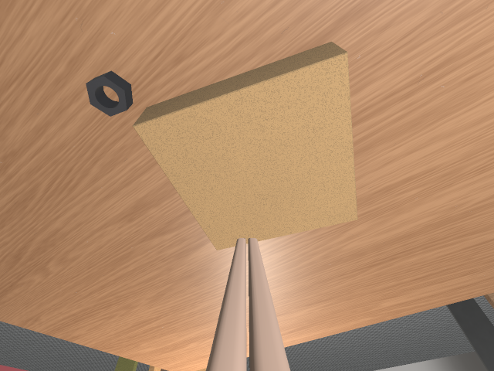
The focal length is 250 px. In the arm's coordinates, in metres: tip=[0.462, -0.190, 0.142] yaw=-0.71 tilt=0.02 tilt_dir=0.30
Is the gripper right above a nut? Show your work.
Nut: at (103, 99)
Going straight down, the gripper lands at: (244, 131)
Error right in the image ≈ -0.132 m
Error up in the image ≈ 0.017 m
Image right, in the arm's axes = (cos(yaw), sin(yaw)) = (cos(-0.71), sin(-0.71)) = (0.758, -0.652)
Image up, in the arm's axes = (-sin(yaw), cos(yaw)) = (0.652, 0.758)
Move = error right × image right + error up × image up = -0.132 × (0.758, -0.652) + 0.017 × (0.652, 0.758) = (-0.089, 0.099) m
Goal = tip + move = (0.462, -0.190) + (-0.089, 0.099) = (0.373, -0.091) m
Length of the move = √((-0.089)² + 0.099²) = 0.133 m
Lined up (within 0.02 m)? 0.133 ≥ 0.02, so no
